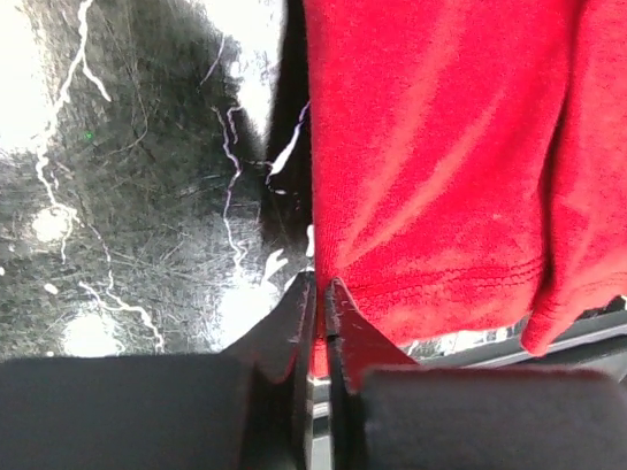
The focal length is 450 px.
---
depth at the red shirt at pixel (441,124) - 16 cm
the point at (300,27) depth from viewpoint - 13 cm
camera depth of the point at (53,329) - 16 cm
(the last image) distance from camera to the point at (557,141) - 19 cm
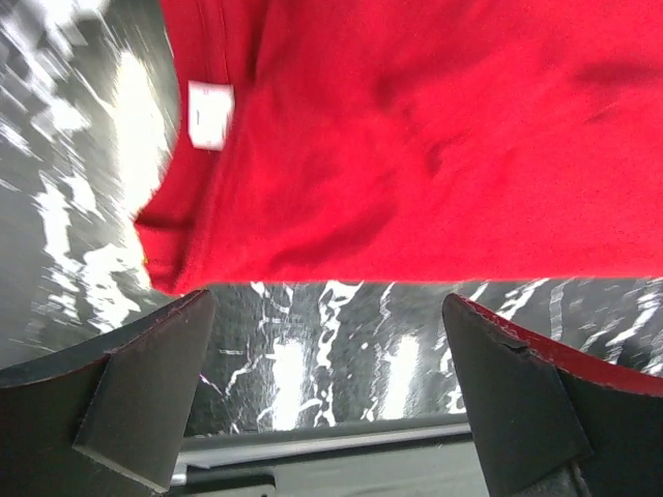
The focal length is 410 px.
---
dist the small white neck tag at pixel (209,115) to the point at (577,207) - 25 cm
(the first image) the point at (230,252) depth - 17 cm
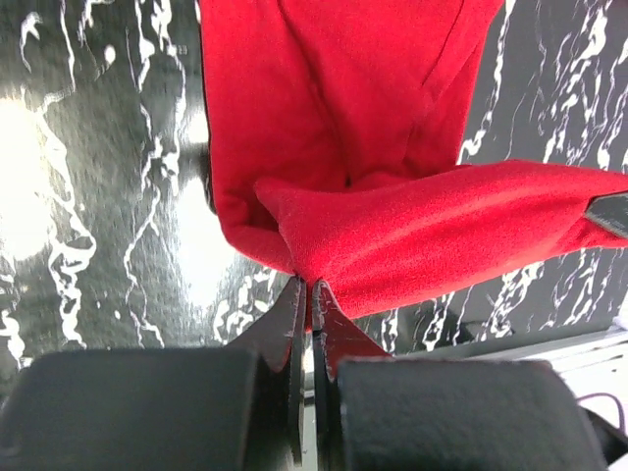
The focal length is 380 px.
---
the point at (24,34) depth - 21 cm
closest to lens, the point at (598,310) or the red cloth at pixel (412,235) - the red cloth at pixel (412,235)
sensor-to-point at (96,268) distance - 26 cm
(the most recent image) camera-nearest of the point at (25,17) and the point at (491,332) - the point at (25,17)
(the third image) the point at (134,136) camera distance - 25 cm
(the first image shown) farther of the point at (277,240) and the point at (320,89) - the point at (277,240)
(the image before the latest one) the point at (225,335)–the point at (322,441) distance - 14 cm
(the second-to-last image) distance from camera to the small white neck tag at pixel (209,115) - 20 cm
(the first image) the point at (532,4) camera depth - 15 cm
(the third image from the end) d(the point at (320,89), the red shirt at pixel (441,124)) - 5 cm
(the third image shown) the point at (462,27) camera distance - 29 cm
